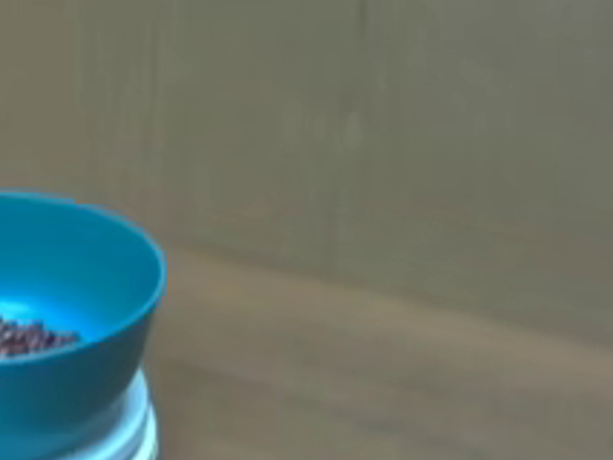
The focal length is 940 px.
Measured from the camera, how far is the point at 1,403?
1.098ft

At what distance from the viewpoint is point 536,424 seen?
1.765ft

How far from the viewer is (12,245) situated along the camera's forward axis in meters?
0.468

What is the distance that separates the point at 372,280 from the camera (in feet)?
2.187

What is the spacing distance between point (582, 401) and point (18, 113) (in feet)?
1.468

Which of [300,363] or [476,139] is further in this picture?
[476,139]

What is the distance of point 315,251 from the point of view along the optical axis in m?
0.672

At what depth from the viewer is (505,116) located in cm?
60.2

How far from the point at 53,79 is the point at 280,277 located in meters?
0.229

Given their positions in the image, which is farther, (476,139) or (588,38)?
(476,139)

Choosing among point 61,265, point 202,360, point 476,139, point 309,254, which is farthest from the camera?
point 309,254

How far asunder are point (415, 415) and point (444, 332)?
0.106 meters

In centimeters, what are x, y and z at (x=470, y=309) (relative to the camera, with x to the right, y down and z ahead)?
(10.6, 5.1, 65.1)

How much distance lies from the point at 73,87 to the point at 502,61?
0.310 meters

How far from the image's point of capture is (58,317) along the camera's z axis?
469 mm

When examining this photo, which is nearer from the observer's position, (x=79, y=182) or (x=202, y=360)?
(x=202, y=360)

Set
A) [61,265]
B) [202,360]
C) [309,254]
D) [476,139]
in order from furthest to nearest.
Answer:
[309,254], [476,139], [202,360], [61,265]

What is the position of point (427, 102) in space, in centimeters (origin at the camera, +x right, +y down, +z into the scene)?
(7.5, -8.3, 61.3)

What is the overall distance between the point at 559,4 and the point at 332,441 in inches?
11.30

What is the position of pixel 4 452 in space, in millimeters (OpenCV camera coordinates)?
(-117, 87, 354)

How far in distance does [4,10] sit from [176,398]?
353 millimetres

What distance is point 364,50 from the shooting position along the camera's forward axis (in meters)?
0.614

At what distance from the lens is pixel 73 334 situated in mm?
454
